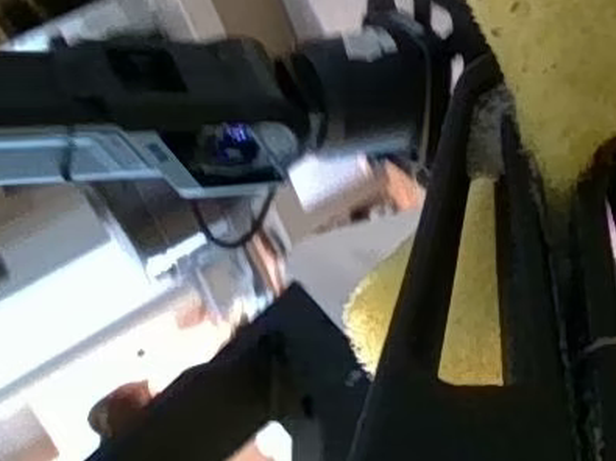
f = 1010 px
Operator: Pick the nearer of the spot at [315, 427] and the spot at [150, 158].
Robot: spot at [315, 427]
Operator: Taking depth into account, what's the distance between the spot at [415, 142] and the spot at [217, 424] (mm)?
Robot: 367
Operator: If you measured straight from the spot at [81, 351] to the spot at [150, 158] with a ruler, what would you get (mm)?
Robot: 3238
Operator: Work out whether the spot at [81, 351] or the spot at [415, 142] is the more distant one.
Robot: spot at [81, 351]
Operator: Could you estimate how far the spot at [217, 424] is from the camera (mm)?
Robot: 373
